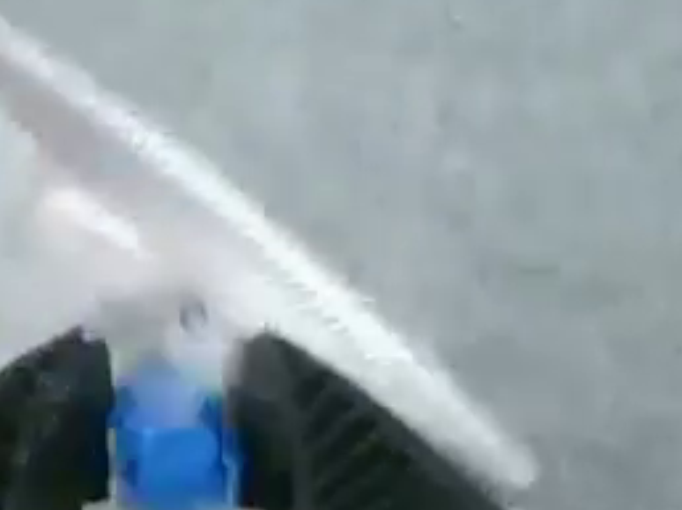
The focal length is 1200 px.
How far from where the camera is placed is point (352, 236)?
348 millimetres

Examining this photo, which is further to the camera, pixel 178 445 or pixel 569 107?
pixel 569 107

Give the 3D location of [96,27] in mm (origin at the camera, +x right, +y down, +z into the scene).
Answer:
(-74, -69, 359)

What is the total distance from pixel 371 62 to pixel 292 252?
0.071m

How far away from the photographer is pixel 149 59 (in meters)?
0.358

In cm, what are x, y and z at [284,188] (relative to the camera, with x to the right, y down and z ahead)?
(-1.7, -1.9, 35.0)

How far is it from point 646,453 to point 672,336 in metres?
0.036

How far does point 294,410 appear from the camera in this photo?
0.386ft

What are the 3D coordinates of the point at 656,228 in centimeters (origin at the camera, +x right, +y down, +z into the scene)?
(9.3, -0.8, 36.9)

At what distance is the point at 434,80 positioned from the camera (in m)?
0.375

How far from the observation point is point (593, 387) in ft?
1.131

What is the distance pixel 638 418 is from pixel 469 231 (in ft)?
0.226

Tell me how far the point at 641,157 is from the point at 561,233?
0.128ft

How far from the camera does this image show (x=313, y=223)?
1.140 feet

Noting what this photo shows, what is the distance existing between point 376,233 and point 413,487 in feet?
0.807

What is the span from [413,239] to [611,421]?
0.240 feet

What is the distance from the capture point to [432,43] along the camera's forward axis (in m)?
0.380

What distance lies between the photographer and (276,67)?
0.366m

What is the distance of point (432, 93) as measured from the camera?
37.3 cm
